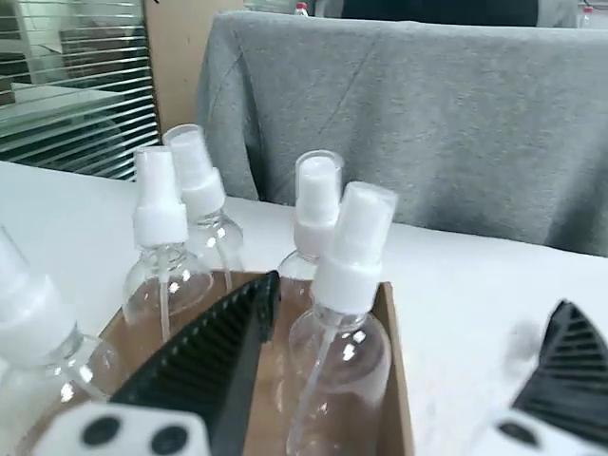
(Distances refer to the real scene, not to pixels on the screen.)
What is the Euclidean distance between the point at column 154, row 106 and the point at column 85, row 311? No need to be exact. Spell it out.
Seventy-one centimetres
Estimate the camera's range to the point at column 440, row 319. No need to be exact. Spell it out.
Thirty-one centimetres
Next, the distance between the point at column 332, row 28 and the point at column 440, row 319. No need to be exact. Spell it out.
Twenty-six centimetres
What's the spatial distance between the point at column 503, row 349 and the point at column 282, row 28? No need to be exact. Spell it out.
Thirty-two centimetres
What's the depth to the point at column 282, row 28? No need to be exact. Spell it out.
Thirty-nine centimetres
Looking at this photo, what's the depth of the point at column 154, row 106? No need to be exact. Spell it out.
Ninety-one centimetres
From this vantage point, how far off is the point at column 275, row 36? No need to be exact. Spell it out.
Thirty-nine centimetres
